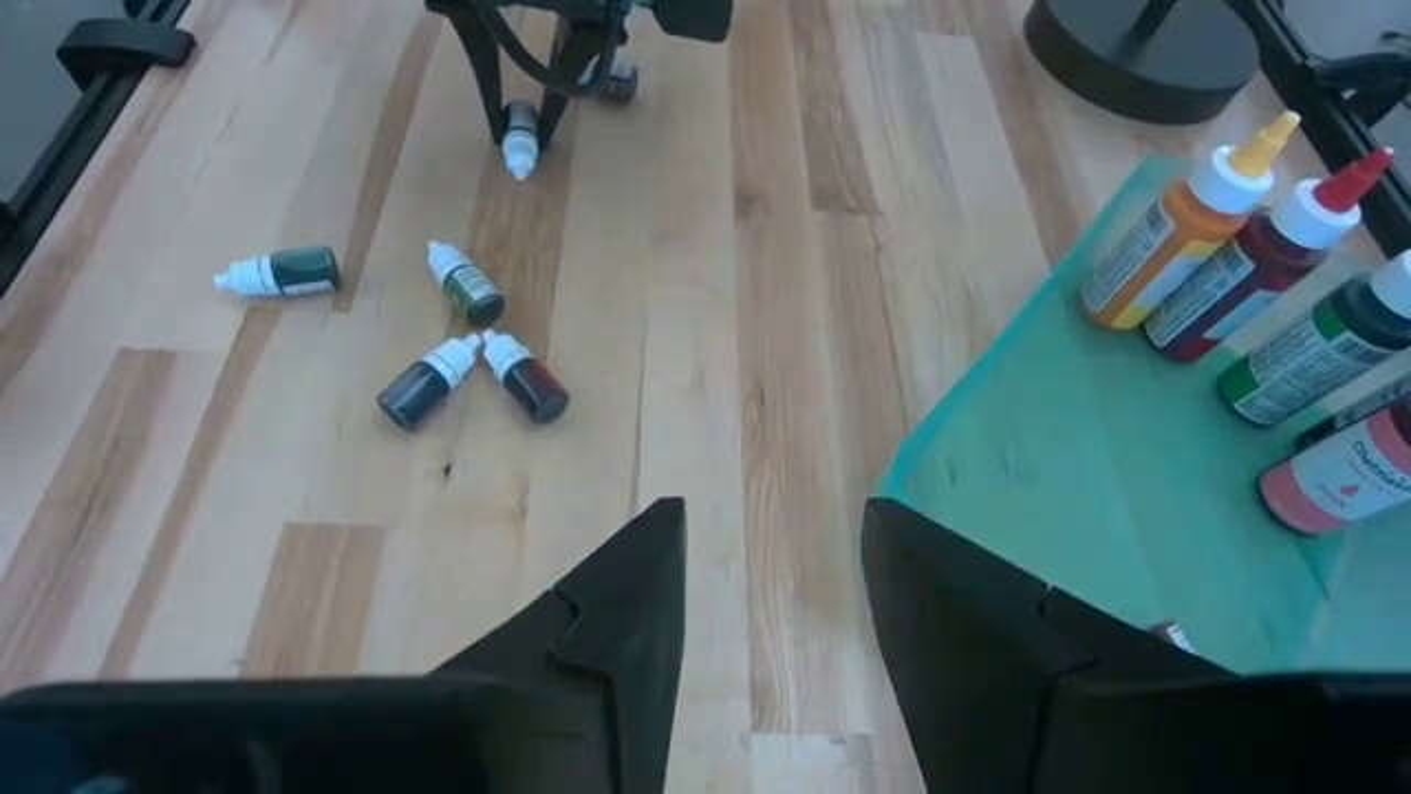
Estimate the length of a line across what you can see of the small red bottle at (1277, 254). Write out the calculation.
True size ≈ 3.3 cm
Opposite edges: (1249, 220), (1298, 280)
Size in the image = √((1298 - 1249)² + (280 - 220)²) = 77 px
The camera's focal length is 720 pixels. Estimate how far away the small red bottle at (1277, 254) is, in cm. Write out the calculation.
Depth = focal length · true size / size in the image = 720 · 3.3 / 77 = 30.9 cm
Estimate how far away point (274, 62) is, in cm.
40.1
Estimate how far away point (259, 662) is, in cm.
24.5
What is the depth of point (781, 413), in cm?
32.3
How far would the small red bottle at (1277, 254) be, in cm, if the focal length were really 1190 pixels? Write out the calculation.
Depth = focal length · true size / size in the image = 1190 · 3.3 / 77 = 51.0 cm
